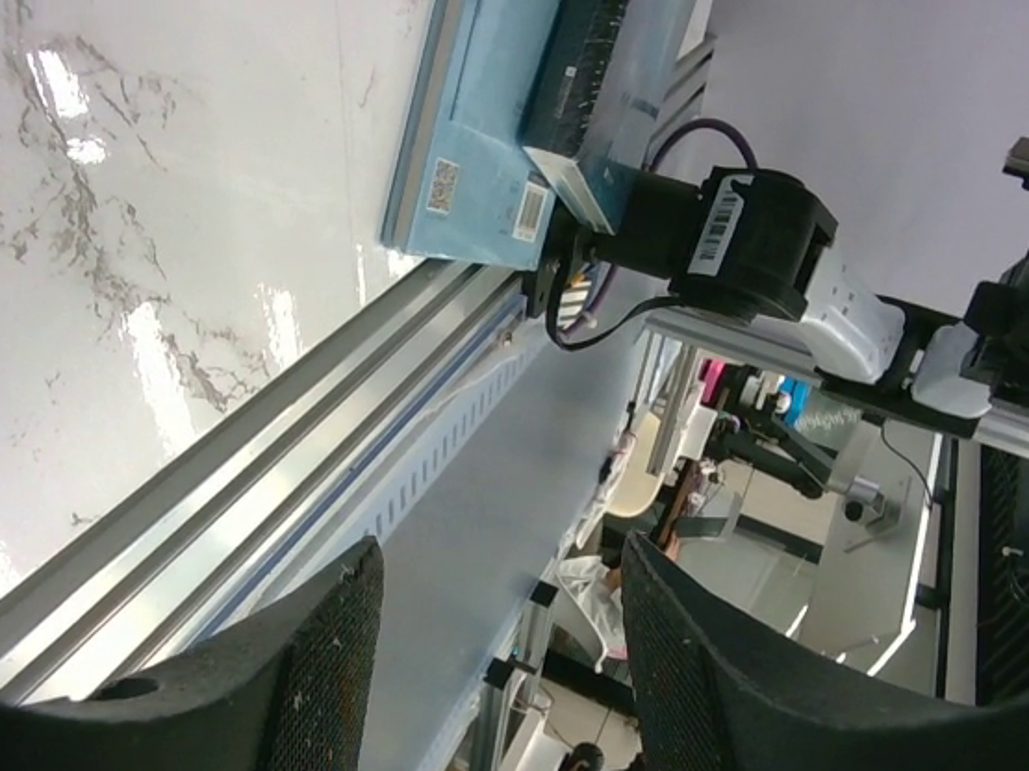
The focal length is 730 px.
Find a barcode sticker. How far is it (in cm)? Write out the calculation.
Position in the image: (714, 240)
Edge pixels: (702, 272), (741, 174)
Span in the image = √((741 - 702)² + (272 - 174)²) = 105 px
Actual span ≈ 6.0 cm
Distance from the camera = focal length × actual span / span in the image = 730 × 6.0 / 105 = 41.7 cm
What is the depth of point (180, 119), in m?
0.173
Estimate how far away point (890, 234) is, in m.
0.701
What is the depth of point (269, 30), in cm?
18.7
